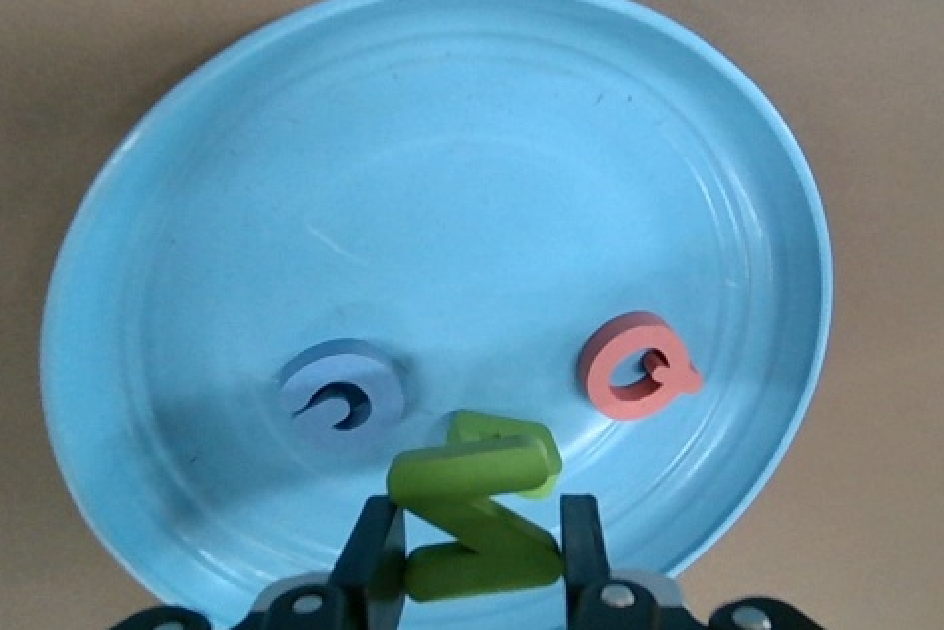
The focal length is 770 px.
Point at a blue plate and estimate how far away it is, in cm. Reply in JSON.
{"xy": [430, 173], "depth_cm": 19.4}
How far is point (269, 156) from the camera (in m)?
0.180
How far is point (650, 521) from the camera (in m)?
0.244
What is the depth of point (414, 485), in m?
0.149
